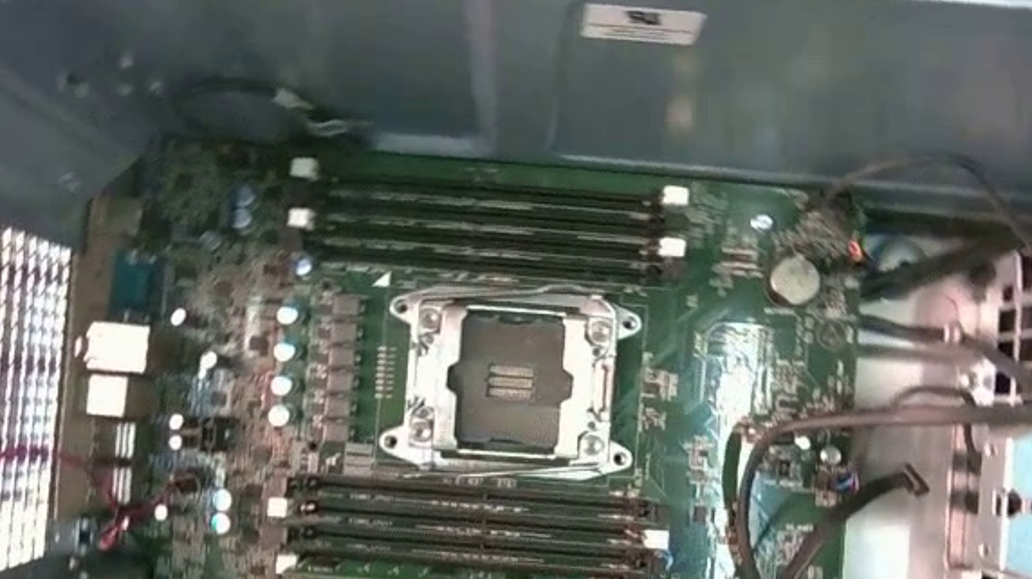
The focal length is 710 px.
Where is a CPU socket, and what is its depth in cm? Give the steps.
Location: (509, 367)
Edges: (408, 375), (613, 385)
Size in pixels = sqrt((613 - 408)**2 + (385 - 375)**2) = 205 px
Actual size ~ 8.4 cm
Depth = focal length * actual size / size in pixels = 710 * 8.4 / 205 = 29.1 cm
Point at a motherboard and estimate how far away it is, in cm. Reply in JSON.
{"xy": [457, 385], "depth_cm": 29.1}
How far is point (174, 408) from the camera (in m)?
0.293
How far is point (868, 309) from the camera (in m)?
0.312
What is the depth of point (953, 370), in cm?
31.0
